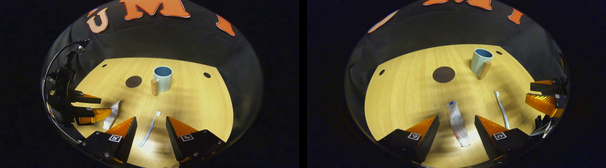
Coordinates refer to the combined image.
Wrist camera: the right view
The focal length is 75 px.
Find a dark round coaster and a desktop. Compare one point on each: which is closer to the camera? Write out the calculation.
Dark round coaster: at (444, 74), depth ≈ 28.2 cm
Desktop: at (404, 93), depth ≈ 22.8 cm
Comparison: 22.8 < 28.2
Closer: desktop
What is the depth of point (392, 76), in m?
0.267
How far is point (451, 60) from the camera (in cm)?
33.0
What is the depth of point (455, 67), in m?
0.307
